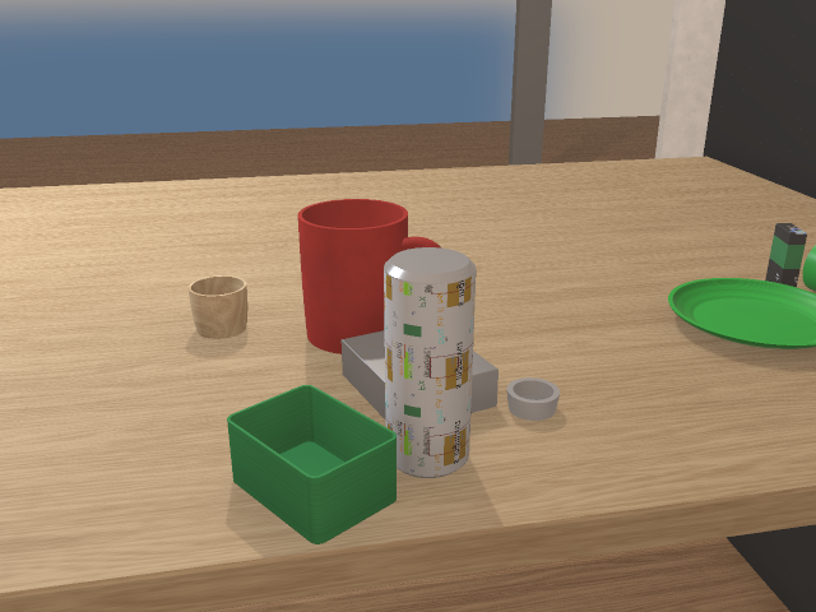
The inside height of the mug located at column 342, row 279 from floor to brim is 10 centimetres.
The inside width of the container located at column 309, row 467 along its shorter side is 6 centimetres.
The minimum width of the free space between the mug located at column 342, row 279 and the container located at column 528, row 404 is 10 centimetres.
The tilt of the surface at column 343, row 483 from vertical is 0°.
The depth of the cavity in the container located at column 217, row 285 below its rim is 3 centimetres.
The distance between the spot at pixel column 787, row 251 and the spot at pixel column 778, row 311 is 7 centimetres.
